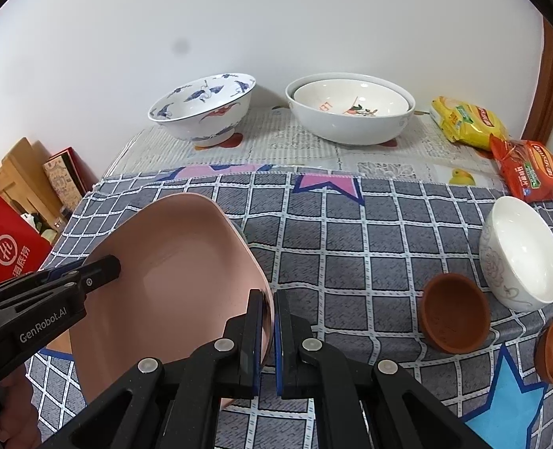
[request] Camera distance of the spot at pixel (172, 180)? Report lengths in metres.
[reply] That's 0.304 metres.
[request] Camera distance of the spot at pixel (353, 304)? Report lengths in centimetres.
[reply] I'd say 19.0 centimetres.
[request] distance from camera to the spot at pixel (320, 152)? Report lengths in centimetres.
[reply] 32.6 centimetres from the camera.
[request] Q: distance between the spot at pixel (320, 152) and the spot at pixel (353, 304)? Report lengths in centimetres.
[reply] It comes to 21.4 centimetres.
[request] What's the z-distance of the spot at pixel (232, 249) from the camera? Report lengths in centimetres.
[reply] 14.6 centimetres, roughly.
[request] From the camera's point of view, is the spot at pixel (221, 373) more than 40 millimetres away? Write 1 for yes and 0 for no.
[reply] 1
